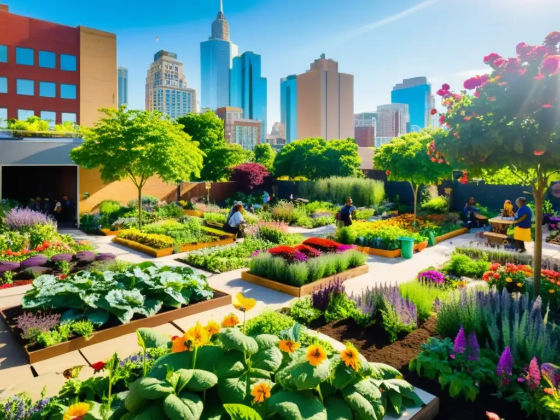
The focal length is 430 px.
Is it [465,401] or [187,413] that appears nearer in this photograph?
[187,413]

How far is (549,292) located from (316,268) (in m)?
3.87

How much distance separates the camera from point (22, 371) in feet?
15.7

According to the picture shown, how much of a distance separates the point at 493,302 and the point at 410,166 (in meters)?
9.85

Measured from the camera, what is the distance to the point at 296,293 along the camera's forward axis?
7824 millimetres

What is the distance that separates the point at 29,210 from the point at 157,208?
16.8 ft

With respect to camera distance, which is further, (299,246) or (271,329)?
(299,246)

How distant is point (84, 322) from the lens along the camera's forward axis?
5516 millimetres

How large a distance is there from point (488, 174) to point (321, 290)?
10.3ft

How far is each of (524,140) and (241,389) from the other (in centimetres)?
429

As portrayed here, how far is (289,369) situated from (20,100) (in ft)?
146

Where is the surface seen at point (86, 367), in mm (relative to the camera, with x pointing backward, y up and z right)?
(-4844, -1781, -2196)

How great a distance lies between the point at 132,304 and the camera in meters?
5.97

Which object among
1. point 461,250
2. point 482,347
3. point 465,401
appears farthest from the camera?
point 461,250

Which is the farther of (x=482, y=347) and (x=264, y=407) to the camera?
(x=482, y=347)

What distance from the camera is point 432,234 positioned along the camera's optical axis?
1284 cm

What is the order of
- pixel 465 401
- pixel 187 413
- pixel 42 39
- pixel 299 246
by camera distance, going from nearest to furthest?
pixel 187 413, pixel 465 401, pixel 299 246, pixel 42 39

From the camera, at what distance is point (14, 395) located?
3.76 meters

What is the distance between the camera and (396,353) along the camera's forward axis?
16.6 ft

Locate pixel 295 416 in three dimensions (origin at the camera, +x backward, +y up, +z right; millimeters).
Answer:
(-2908, -1404, 106)

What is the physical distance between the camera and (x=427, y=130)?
16.6 metres

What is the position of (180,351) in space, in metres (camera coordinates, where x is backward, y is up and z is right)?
(-3.37, -1.12, -0.78)

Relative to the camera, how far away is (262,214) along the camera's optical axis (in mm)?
16953
